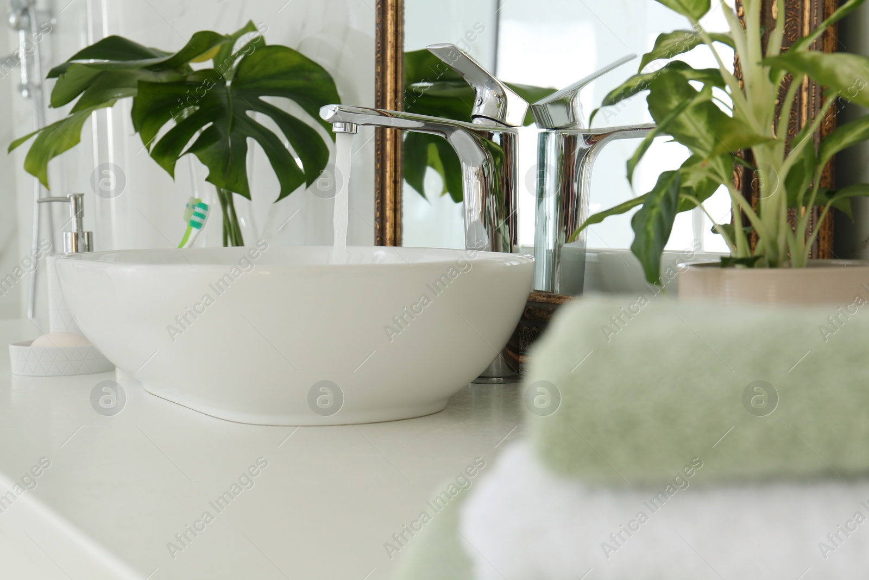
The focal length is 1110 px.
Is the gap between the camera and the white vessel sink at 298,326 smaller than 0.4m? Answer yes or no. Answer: no
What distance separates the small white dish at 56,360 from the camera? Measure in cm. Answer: Its depth is about 113.7cm.
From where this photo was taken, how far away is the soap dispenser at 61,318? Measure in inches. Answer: That's 48.1in.
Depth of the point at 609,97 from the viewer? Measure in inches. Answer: I'd estimate 40.3in.
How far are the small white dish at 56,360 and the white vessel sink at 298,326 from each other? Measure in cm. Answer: Roughly 39.0cm in a straight line.
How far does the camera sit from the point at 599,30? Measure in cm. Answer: 104.5cm or so.
